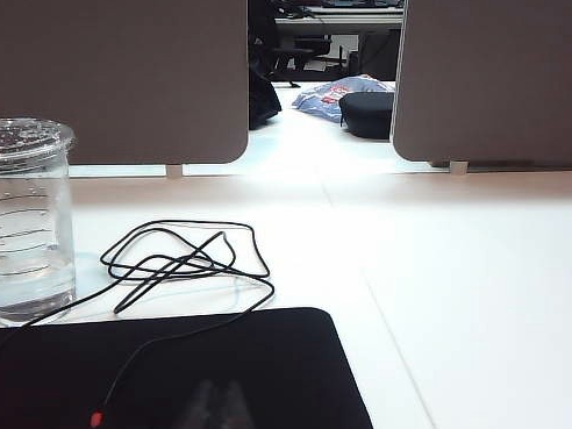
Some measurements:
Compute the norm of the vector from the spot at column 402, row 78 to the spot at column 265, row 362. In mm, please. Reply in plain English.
The spot at column 402, row 78 and the spot at column 265, row 362 sit about 458 millimeters from each other.
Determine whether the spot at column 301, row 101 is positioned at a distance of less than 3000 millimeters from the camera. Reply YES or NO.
YES
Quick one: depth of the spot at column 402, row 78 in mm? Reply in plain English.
Seen from the camera, the spot at column 402, row 78 lies at a depth of 694 millimeters.
